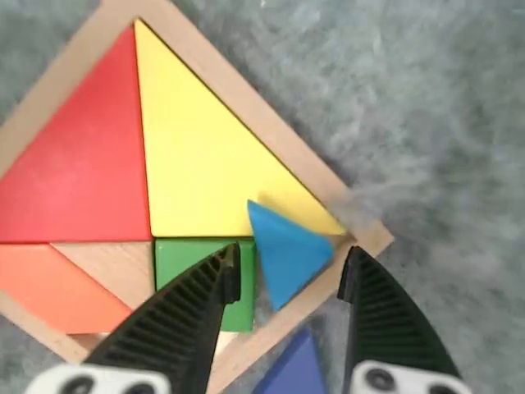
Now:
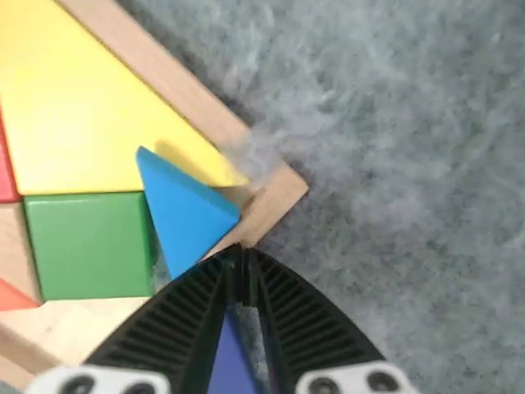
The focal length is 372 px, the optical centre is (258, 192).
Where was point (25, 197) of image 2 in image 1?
[156, 238]
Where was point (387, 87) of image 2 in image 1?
[465, 153]
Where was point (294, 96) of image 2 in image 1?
[384, 158]
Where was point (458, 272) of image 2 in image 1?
[513, 314]
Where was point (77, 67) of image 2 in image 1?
[212, 133]
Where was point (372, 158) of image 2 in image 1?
[448, 213]
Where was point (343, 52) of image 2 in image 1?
[430, 124]
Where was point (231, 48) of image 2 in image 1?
[335, 117]
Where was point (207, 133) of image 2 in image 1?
[313, 190]
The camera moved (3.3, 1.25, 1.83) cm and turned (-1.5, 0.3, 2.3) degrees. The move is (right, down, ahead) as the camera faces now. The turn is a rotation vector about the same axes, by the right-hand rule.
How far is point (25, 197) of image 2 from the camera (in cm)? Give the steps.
Match in image 1: (156, 238)
Lens distortion: small
With the camera's turn undone = (156, 238) rotated by (1.5, -0.3, -2.3) degrees = (156, 232)
Parallax in x = 156 − 25 = 131 px
Pixels from centre = 156 − 258 = -102 px
Depth = (focal length × move right − pixels from centre × move ahead) ÷ parallax = (372 × 3.3 − (-102) × 1.83) ÷ 131 = (1227.6 − (-186.66)) ÷ 131 = 1414.26 ÷ 131 = 10.8 cm
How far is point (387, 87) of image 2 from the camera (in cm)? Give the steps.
Match in image 1: (465, 153)
Lens distortion: small
With the camera's turn undone = (465, 153) rotated by (1.5, -0.3, -2.3) degrees = (461, 135)
Parallax in x = 461 − 387 = 74 px
Pixels from centre = 461 − 258 = 203 px
Depth = (focal length × move right − pixels from centre × move ahead) ÷ parallax = (372 × 3.3 − 203 × 1.83) ÷ 74 = (1227.6 − 371.49) ÷ 74 = 856.11 ÷ 74 = 11.6 cm
